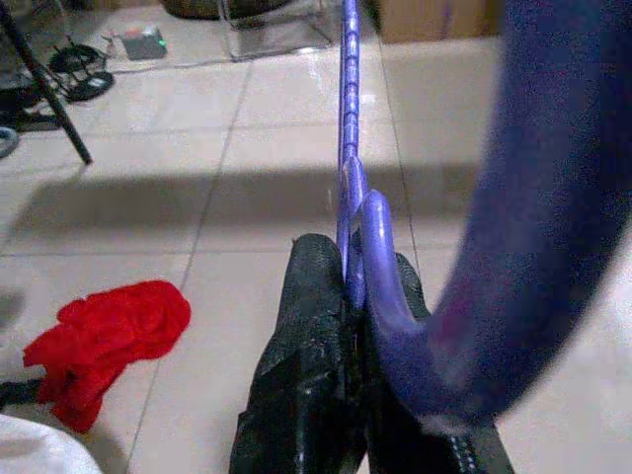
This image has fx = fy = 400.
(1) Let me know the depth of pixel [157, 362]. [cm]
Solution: 83.7 centimetres.
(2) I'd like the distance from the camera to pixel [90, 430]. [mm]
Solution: 763 millimetres.
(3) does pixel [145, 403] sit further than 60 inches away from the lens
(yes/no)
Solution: No.
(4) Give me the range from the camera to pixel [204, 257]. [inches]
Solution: 39.6 inches.
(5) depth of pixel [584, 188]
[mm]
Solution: 51 millimetres.
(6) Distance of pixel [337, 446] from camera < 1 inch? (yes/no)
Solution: No.
